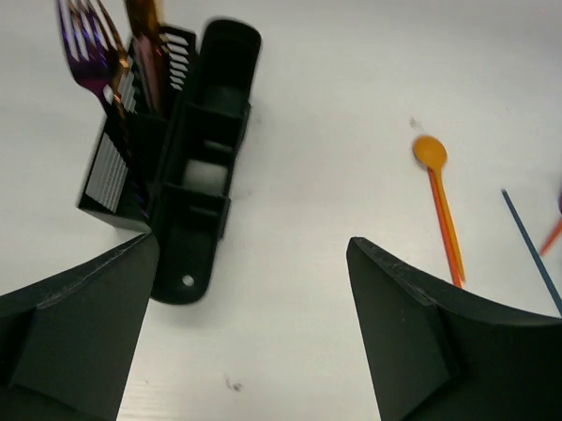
In this picture, the orange spoon seen at 430,152 is positioned, with respect to the caddy seen at 199,168, to the right.
In the frame, the purple fork seen at 87,67 relative to the caddy seen at 199,168 is on the left.
versus the orange spoon seen at 430,152, the purple fork seen at 87,67 in camera depth: closer
Sliding the purple fork seen at 87,67 over to the orange spoon seen at 430,152 would move it in the image in this vertical direction: down.
In this shot, the vertical image direction of the purple fork seen at 87,67 with respect to the caddy seen at 199,168 is up.
